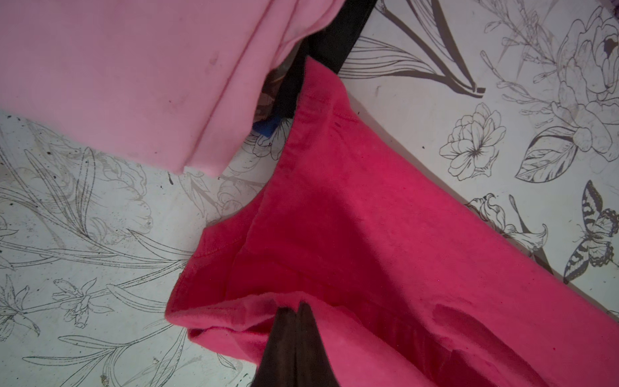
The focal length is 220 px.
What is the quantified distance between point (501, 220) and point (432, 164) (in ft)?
0.287

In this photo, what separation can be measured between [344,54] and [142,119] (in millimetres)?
130

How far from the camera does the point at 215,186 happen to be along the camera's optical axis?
0.571 feet

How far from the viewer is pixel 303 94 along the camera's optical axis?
0.154 meters

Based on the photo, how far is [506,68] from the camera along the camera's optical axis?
0.671 feet

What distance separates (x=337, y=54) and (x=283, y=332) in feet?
0.517

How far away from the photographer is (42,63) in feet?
0.287

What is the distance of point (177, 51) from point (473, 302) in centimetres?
28.5

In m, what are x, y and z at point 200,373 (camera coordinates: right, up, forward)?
(-0.093, -0.143, 0.188)

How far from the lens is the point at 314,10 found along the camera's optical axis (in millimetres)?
101

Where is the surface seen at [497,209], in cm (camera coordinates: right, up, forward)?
(17.3, -1.4, 21.8)

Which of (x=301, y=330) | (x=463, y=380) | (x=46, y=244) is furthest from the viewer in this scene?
(x=463, y=380)

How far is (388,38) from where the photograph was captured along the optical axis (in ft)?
0.604

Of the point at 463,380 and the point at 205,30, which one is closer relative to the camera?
the point at 205,30

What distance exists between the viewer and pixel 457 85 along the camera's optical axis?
0.650 feet

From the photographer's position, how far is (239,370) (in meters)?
0.194

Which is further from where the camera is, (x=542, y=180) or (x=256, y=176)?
(x=542, y=180)

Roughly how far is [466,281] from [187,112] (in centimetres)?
25.4

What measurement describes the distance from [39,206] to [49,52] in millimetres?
132

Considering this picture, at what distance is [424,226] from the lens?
0.201 meters

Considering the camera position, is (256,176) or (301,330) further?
(256,176)

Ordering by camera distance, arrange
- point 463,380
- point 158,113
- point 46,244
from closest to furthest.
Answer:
point 158,113 → point 46,244 → point 463,380

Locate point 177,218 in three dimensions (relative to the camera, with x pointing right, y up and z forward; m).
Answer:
(-0.104, -0.019, 0.172)
